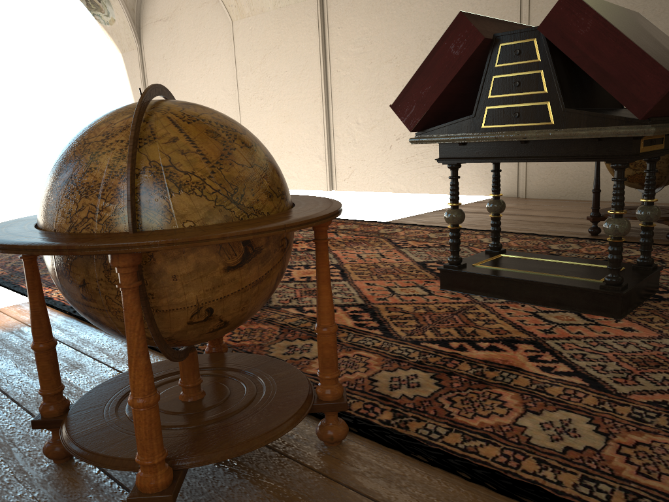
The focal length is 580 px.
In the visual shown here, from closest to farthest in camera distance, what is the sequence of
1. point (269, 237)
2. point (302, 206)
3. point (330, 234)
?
point (269, 237)
point (302, 206)
point (330, 234)

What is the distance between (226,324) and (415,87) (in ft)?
8.76

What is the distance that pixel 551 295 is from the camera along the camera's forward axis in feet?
12.7

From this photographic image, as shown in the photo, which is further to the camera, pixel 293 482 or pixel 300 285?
pixel 300 285

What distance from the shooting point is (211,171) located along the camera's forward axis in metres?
1.81

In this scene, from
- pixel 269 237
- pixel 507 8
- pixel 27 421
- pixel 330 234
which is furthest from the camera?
pixel 507 8

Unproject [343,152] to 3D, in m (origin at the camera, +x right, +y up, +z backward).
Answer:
(0.21, 2.46, -12.96)

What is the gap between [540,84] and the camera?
355 centimetres

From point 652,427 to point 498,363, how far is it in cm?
85

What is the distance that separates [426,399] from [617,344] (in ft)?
4.16

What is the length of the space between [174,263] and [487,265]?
10.3 feet

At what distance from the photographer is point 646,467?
205 cm

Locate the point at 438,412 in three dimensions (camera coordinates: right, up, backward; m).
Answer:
(0.45, -0.65, -2.53)

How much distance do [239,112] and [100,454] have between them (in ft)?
45.9

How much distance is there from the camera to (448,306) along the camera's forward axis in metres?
4.06

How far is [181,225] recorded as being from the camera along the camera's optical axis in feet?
5.75

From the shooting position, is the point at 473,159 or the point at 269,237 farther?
the point at 473,159

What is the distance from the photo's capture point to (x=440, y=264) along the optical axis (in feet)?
17.5

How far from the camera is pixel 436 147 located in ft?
37.0

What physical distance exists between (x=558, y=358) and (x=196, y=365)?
1.89m

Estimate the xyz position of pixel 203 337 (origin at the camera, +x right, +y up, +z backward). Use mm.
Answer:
(-460, -263, -2034)

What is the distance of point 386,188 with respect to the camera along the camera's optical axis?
1233 cm

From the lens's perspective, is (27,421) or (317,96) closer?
(27,421)
